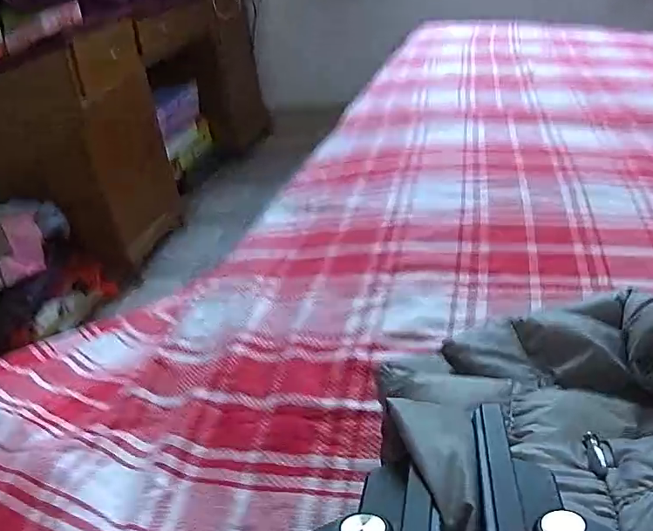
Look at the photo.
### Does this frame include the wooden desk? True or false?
true

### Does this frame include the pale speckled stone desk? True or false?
false

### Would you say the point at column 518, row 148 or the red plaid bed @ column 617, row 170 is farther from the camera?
the point at column 518, row 148

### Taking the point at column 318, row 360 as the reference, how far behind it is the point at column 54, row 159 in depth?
3.4 ft

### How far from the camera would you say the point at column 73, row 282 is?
4.7 ft

